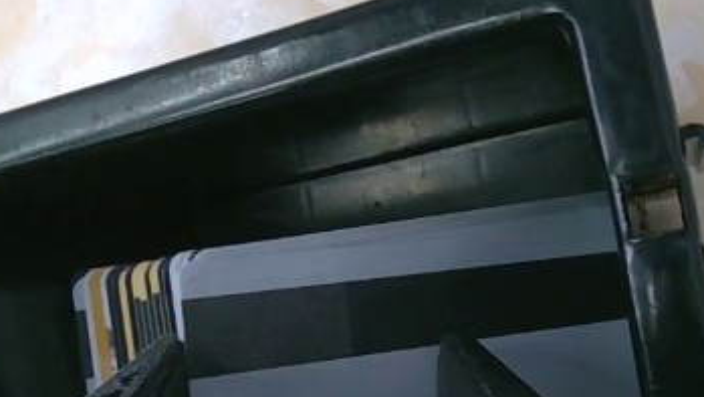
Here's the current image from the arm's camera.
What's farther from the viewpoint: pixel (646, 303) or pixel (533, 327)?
Pixel (533, 327).
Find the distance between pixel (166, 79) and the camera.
13.0 cm.
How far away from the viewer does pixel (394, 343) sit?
14.1 cm.
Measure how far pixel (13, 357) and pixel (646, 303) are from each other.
10.4 cm.
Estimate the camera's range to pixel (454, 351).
13.4 cm.
